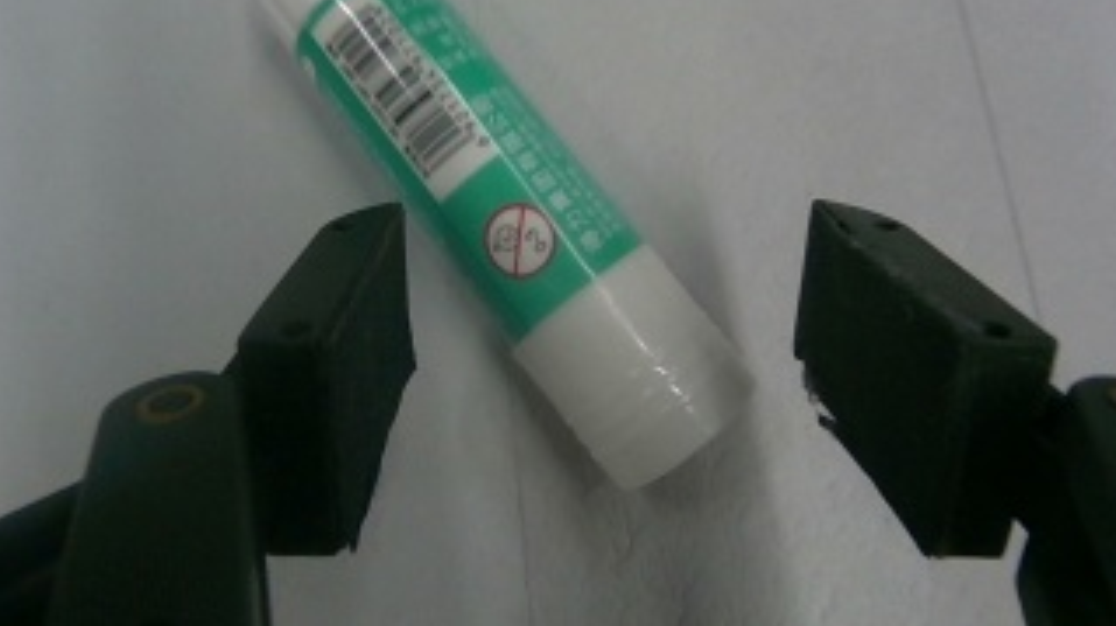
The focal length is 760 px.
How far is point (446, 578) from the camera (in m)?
0.12
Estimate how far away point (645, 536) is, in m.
0.12
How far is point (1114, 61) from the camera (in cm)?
14.3
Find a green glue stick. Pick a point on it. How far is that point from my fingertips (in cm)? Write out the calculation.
Where the fingertips would meet: pixel (597, 260), depth ≈ 11.2 cm
Green glue stick: pixel (624, 351), depth ≈ 10.1 cm
Ahead = object depth - fingertip depth = 10.1 - 11.2 = -1.1 cm
Right of the fingertips ≈ 0.3 cm
Down from the fingertips ≈ 1.2 cm
Distance = √(ahead² + right² + down²) = √((-1.1)² + 0.3² + 1.2²) = 1.7 cm
